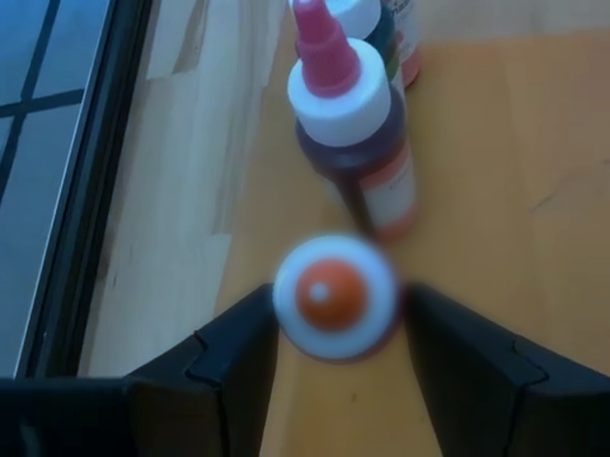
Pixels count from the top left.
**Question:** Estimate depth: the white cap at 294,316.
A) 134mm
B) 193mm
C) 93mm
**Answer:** C

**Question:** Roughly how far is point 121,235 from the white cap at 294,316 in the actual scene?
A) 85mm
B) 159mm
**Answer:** B

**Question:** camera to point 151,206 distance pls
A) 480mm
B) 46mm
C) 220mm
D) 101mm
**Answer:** C

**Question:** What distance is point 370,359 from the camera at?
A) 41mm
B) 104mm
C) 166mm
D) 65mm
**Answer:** C

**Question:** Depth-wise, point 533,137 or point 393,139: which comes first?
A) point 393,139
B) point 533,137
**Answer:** A

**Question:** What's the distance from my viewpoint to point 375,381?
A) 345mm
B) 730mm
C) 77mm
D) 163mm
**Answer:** D

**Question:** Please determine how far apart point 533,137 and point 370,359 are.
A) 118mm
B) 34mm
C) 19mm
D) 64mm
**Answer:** A

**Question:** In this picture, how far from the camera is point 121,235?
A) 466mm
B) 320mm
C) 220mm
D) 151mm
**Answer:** C

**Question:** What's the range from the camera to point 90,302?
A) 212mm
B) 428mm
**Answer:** A

